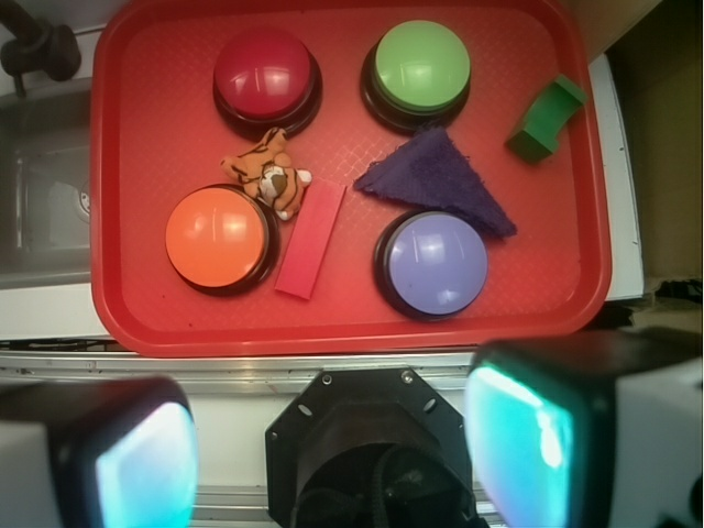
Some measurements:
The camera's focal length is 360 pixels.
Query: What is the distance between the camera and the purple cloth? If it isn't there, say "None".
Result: About 27.1 cm from the camera.
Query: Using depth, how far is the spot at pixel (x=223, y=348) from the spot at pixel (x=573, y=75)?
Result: I get 35.8 cm.
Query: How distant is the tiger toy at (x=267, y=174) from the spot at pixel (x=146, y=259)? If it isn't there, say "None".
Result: 12.0 cm
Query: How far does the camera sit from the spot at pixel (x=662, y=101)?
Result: The spot at pixel (x=662, y=101) sits about 27.8 cm away.
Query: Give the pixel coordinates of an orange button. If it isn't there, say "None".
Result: (x=216, y=238)
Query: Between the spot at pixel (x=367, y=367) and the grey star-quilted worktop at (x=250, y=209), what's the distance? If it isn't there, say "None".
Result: None
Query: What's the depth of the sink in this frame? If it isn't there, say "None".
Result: The camera is 30.9 cm from the sink.
